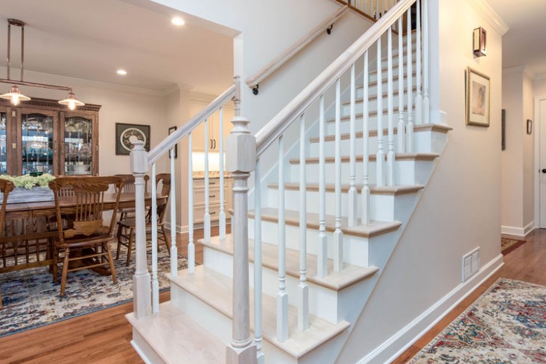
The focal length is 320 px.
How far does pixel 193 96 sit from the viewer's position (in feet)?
18.7

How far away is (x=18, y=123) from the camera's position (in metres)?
4.74

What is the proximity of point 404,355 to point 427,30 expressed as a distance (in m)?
2.05

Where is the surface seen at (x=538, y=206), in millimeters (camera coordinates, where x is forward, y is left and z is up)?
(4789, -4379, -407)

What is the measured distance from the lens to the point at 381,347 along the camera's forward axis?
159 cm

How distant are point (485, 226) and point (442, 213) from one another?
1007mm

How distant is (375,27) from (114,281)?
294 centimetres

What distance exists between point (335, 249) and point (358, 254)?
0.15m

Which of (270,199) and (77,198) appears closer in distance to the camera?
(270,199)

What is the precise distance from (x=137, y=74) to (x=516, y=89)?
5672 mm

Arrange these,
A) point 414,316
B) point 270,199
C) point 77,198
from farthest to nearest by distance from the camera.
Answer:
point 77,198 → point 270,199 → point 414,316

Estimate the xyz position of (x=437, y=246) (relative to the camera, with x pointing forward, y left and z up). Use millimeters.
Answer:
(2013, -1105, -429)

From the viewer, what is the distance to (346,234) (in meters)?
1.54

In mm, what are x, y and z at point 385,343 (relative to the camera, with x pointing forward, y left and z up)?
(1616, -600, -855)

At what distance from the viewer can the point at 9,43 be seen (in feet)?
11.7

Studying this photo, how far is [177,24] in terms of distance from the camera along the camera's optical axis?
3.20 metres

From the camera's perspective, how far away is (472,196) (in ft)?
8.01

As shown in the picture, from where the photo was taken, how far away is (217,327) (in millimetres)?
1671

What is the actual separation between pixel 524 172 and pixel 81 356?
5.55 metres

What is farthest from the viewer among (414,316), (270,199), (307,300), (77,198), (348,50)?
(77,198)

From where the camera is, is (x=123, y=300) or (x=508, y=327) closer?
(x=508, y=327)

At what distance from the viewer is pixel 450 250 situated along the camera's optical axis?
2.17m

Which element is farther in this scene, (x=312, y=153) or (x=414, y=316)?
(x=312, y=153)
